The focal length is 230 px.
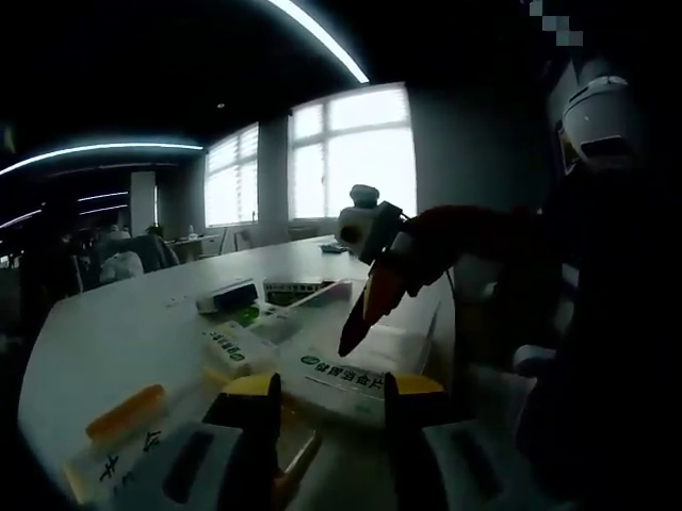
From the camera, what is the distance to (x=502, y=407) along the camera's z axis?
237 mm

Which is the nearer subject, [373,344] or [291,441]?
[291,441]

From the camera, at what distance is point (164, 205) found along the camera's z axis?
188.57 inches

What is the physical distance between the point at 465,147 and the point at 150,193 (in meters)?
6.565

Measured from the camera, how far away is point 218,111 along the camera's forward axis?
2.700 metres

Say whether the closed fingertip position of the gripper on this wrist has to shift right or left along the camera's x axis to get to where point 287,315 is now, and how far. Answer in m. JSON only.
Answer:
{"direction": "left", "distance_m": 0.062}

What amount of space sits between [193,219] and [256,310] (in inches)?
197.68

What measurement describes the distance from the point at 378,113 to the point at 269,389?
115.24 inches

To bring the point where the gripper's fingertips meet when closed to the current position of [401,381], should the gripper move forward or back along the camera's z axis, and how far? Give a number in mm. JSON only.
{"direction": "back", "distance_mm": 32}

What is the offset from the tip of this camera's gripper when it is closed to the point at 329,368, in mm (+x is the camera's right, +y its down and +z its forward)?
(-5, 47, 81)

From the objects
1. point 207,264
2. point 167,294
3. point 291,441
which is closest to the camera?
point 291,441

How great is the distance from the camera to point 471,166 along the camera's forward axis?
1.819m

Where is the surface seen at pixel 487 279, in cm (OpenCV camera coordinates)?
(156.7, 10.6, 197.6)

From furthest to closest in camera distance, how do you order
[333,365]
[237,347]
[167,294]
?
1. [167,294]
2. [237,347]
3. [333,365]

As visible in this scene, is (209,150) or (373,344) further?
(209,150)

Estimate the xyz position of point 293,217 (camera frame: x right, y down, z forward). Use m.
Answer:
(-0.618, -0.723, 3.059)

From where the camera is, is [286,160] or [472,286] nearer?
[472,286]

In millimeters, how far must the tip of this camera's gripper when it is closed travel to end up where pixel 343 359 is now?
165

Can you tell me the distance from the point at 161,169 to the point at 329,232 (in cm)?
551.7

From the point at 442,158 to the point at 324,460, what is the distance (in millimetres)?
2507

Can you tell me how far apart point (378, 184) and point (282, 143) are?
5.271 feet

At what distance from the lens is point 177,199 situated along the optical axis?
442.5 cm

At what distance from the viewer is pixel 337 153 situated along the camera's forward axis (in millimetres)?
2590

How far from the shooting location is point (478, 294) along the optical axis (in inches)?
80.67

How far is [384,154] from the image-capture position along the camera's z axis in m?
2.313

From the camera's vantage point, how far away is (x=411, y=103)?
194.4 cm

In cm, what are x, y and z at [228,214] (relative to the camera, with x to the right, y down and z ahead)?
(-200.1, -100.6, 370.2)
